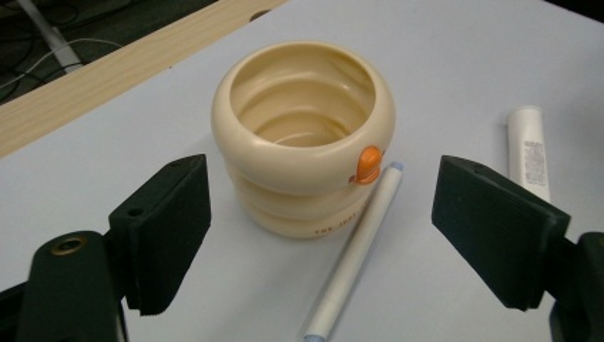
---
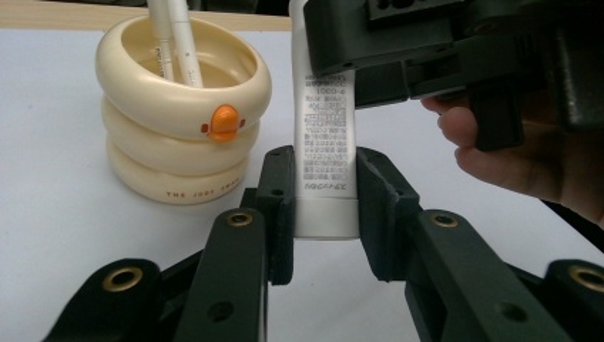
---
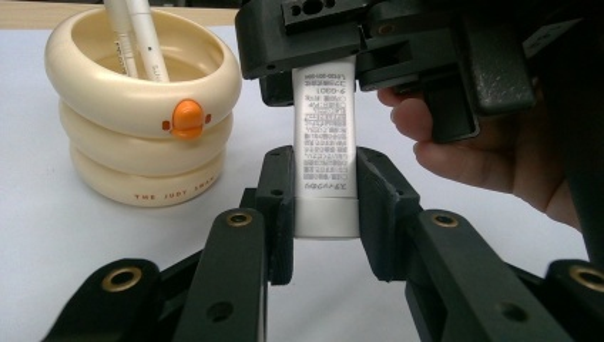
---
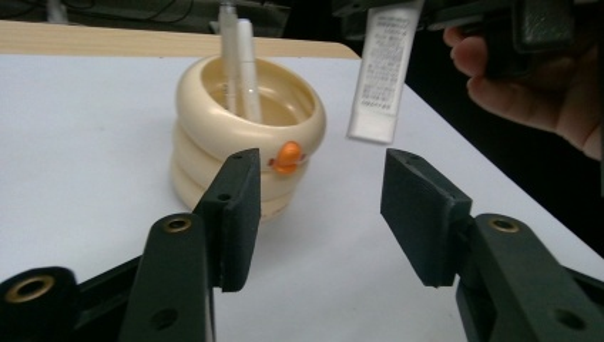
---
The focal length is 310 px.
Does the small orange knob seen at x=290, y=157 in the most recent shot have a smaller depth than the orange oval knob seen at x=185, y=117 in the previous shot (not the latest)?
No
